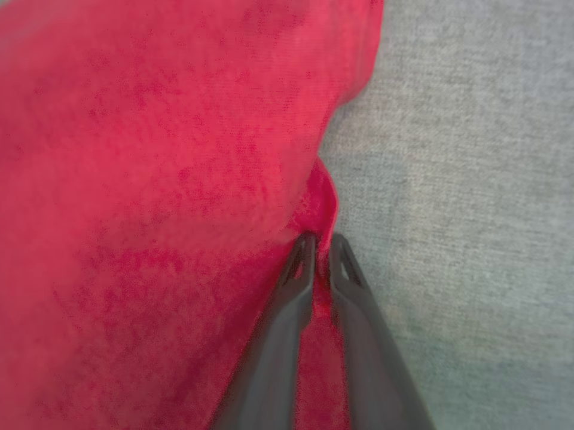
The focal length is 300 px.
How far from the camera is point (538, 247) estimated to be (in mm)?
82

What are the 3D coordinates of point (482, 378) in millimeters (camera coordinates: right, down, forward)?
(64, 53, 90)

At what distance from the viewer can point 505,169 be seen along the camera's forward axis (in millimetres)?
82

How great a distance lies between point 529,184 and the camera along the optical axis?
81mm

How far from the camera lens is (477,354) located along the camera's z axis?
0.089 meters

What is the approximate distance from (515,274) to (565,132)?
4.5 centimetres

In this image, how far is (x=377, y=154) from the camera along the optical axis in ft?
0.290

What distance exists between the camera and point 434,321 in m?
0.090

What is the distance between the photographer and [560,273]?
0.269ft

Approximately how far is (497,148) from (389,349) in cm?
6.7

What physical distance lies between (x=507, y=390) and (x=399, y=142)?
0.088 metres

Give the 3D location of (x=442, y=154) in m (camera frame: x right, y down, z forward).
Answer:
(0.047, -0.018, 0.085)

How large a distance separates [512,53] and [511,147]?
28mm

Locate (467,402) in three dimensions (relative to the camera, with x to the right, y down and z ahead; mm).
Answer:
(60, 62, 91)

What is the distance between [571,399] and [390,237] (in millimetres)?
81

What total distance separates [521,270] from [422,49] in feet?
0.242

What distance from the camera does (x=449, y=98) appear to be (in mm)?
83

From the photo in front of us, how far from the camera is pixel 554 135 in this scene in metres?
0.079
